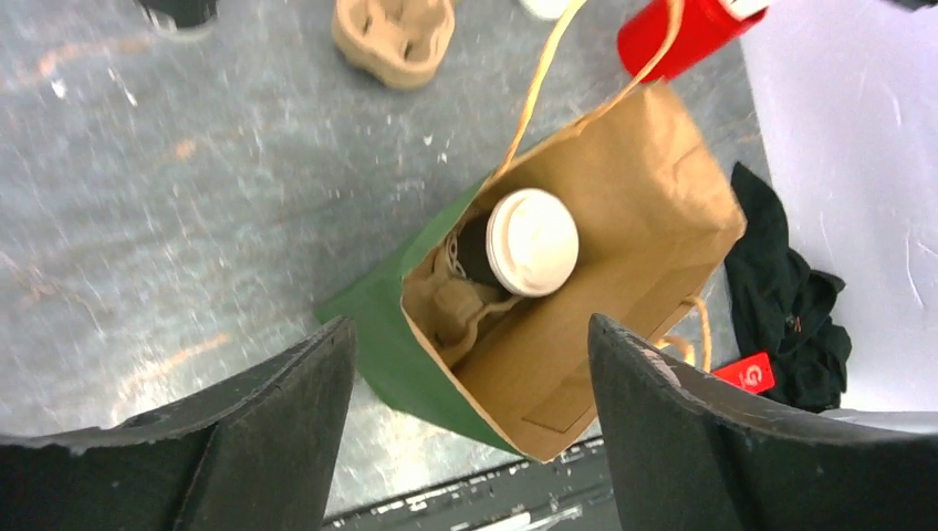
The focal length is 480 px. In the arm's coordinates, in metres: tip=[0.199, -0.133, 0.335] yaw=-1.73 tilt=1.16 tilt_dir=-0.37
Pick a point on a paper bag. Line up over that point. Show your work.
Paper bag: at (626, 166)
Where the gripper would land: (322, 361)
Gap right in the picture ≈ 0.172 m
Gap up in the picture ≈ 0.132 m
Picture right, in the arm's axes = (cos(yaw), sin(yaw)) = (cos(-1.73), sin(-1.73)) = (-0.159, -0.987)
Picture up, in the arm's axes = (-sin(yaw), cos(yaw)) = (0.987, -0.159)
Move = gap right × picture right + gap up × picture up = 0.172 × (-0.159, -0.987) + 0.132 × (0.987, -0.159) = (0.103, -0.191) m
Target = tip + move = (0.199, -0.133) + (0.103, -0.191) = (0.302, -0.324) m
Length of the move = √(0.103² + (-0.191)²) = 0.217 m
Lined up already (within 0.02 m)? 0.217 ≥ 0.02, so no
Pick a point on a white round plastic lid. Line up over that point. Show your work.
White round plastic lid: at (532, 238)
Where the gripper would land: (322, 361)
Gap right in the picture ≈ 0.137 m
Gap up in the picture ≈ 0.094 m
Picture right, in the arm's axes = (cos(yaw), sin(yaw)) = (cos(-1.73), sin(-1.73)) = (-0.159, -0.987)
Picture up, in the arm's axes = (-sin(yaw), cos(yaw)) = (0.987, -0.159)
Move = gap right × picture right + gap up × picture up = 0.137 × (-0.159, -0.987) + 0.094 × (0.987, -0.159) = (0.071, -0.150) m
Target = tip + move = (0.199, -0.133) + (0.071, -0.150) = (0.270, -0.283) m
Length of the move = √(0.071² + (-0.150)²) = 0.166 m
Lined up already (within 0.02 m)? 0.166 ≥ 0.02, so no
